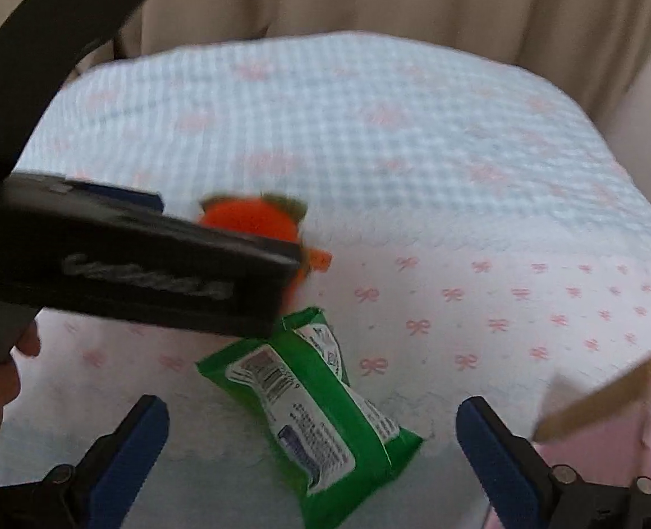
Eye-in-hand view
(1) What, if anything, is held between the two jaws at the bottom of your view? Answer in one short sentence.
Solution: The jaws are open and not holding anything.
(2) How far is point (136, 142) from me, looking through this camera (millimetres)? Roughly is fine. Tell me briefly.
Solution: Roughly 287 millimetres.
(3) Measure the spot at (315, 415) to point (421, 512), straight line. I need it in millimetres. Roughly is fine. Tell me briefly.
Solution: It's about 81 millimetres.
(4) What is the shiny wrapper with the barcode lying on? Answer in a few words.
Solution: A patterned cloth
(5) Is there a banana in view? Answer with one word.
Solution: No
